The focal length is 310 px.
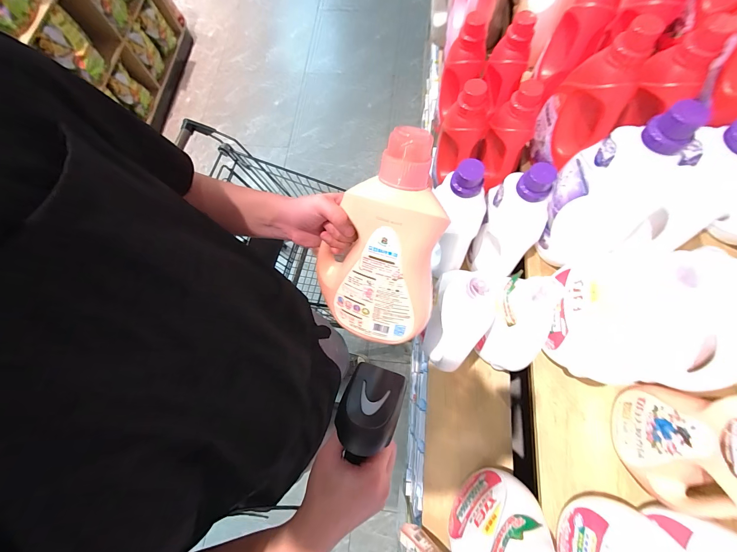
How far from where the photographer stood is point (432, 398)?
802mm

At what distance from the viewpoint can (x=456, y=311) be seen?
0.601 m

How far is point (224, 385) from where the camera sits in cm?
30.5

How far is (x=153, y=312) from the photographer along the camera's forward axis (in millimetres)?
245

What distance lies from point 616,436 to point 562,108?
0.701 meters

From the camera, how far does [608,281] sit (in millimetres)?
643

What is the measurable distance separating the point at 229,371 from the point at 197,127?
870mm

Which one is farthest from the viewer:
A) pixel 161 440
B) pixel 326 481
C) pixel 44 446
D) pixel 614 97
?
pixel 614 97

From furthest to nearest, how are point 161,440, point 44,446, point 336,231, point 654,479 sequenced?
point 654,479
point 336,231
point 161,440
point 44,446

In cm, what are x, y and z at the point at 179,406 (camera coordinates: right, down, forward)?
(-15.4, 10.7, 25.4)

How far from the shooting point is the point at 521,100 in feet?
2.239

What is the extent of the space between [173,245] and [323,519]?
31.1cm

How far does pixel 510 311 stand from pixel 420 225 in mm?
315

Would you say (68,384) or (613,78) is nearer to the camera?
(68,384)

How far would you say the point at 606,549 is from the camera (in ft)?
1.514

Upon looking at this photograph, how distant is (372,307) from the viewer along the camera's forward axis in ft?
1.490

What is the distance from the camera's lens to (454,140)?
767mm

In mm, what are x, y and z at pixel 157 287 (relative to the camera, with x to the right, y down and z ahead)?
(-167, 9, 248)

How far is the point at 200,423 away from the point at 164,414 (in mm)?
36

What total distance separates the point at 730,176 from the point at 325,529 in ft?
2.668

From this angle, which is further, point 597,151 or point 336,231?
point 597,151

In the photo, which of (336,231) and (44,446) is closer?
(44,446)

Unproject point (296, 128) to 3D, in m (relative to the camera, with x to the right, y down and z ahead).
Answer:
(-0.507, -1.034, 2.194)
